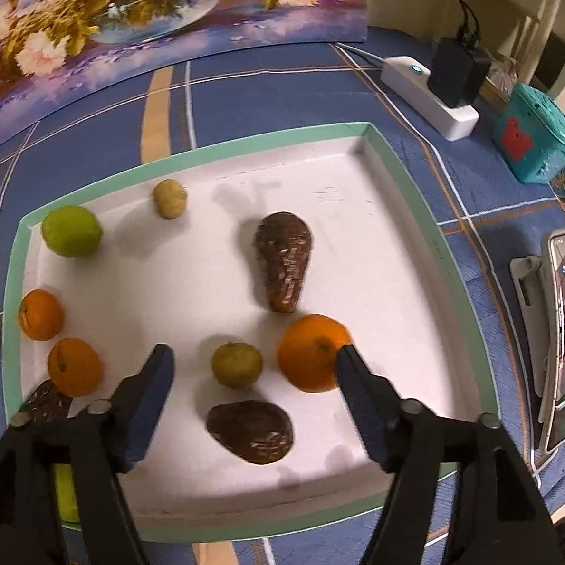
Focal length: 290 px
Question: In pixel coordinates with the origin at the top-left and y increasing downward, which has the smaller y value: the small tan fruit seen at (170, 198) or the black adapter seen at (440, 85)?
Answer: The black adapter.

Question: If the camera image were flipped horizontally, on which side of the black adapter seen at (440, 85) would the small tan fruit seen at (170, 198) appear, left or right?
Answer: Right.

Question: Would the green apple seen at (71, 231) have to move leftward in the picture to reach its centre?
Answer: No.

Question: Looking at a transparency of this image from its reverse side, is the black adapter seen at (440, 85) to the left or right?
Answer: Left.

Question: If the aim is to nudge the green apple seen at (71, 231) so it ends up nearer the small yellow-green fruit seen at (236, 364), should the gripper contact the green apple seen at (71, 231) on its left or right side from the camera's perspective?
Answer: Left.

